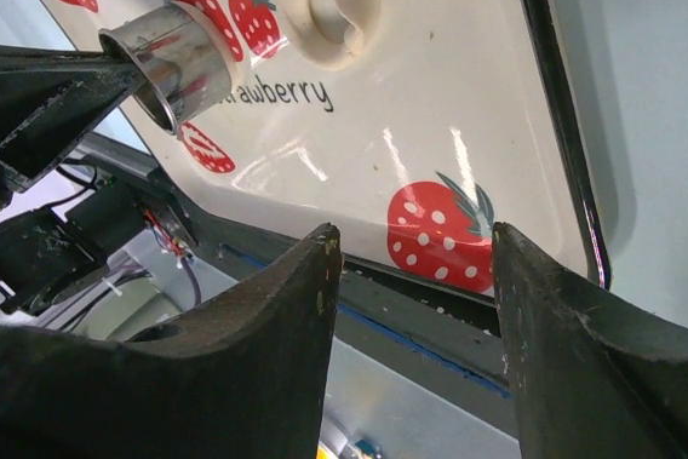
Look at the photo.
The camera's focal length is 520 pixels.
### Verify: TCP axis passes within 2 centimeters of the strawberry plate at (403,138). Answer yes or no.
no

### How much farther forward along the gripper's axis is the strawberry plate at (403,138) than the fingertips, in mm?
71

